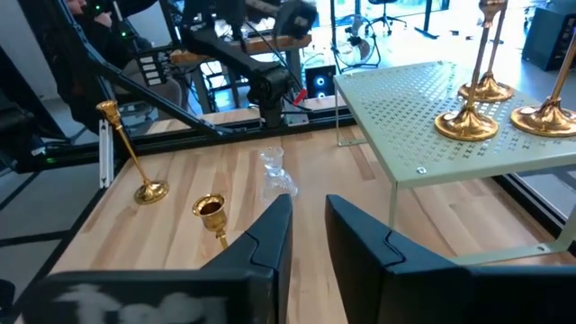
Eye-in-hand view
(1) If someone said the camera shows the short gold candlestick at x=209, y=205 on the gripper's left, would you disagree or agree?
Solution: agree
(2) If a divider were set up midway between the tall gold candlestick at x=492, y=91 and the short gold candlestick at x=209, y=205, which compartment would the short gold candlestick at x=209, y=205 end up in, from the camera's view: left or right?
Solution: left
